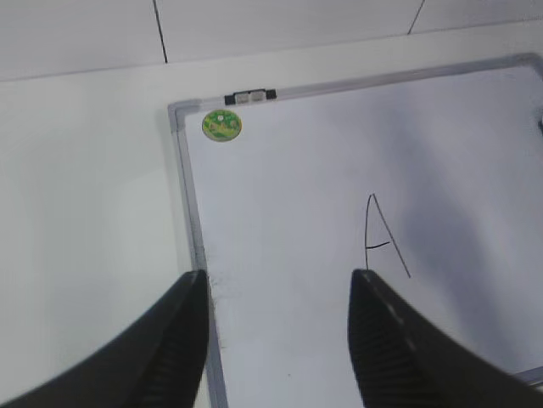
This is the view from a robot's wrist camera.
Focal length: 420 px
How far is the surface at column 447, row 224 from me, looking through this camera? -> The range from the camera to the surface at column 447, row 224 is 51.9 centimetres.
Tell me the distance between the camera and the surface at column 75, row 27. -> The surface at column 75, row 27 appears at a camera distance of 53.2 centimetres.
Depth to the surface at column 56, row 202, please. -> The depth of the surface at column 56, row 202 is 50.4 centimetres.
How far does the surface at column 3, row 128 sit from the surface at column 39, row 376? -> Measured in 3D, the distance from the surface at column 39, row 376 to the surface at column 3, row 128 is 31.4 centimetres.
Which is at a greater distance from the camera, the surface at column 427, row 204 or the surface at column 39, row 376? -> Comparing how far the surface at column 427, row 204 and the surface at column 39, row 376 are from the camera, the farther is the surface at column 427, row 204.
